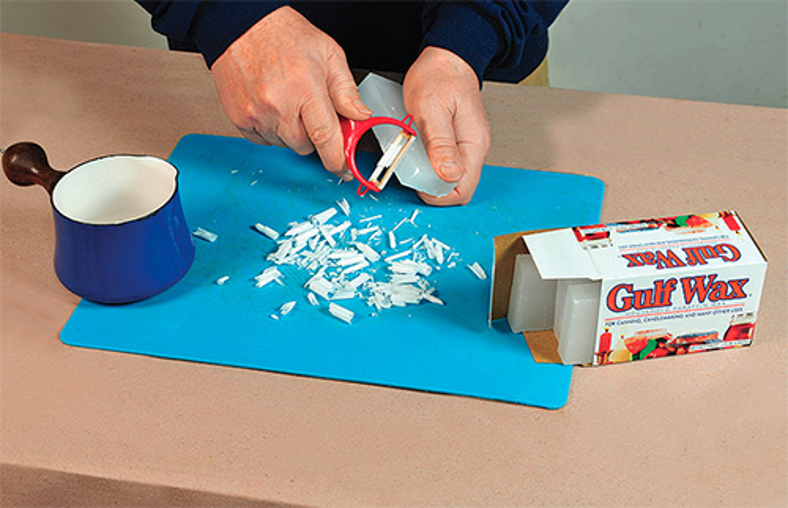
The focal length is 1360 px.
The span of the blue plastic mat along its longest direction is 360 mm.
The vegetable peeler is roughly 61 mm across.
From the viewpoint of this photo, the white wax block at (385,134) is 1028 mm away.
